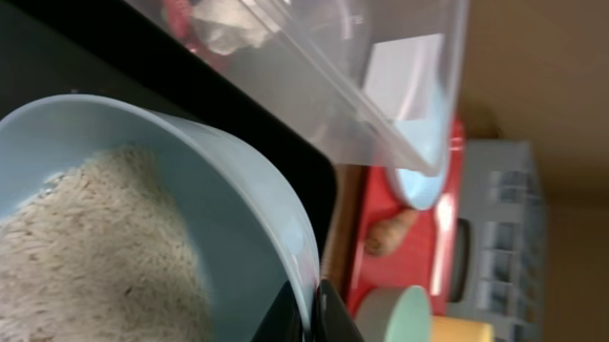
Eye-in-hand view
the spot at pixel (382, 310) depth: 0.320m
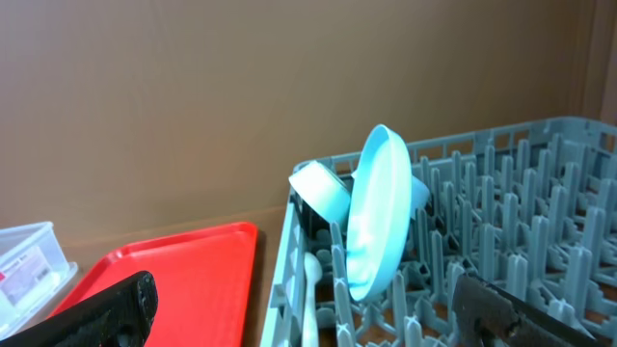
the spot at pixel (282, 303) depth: 0.278m
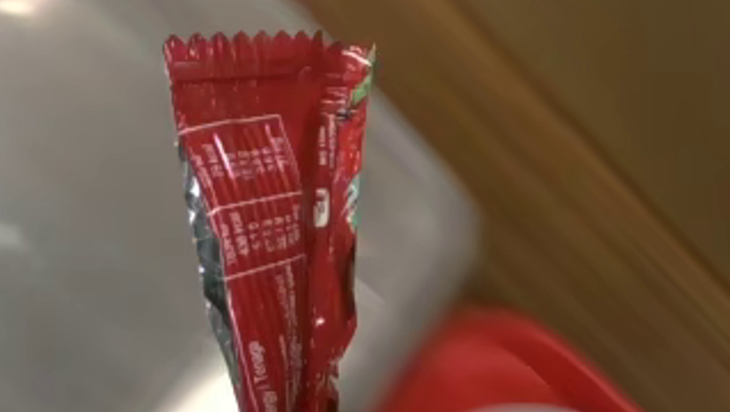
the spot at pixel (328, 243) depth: 0.094m
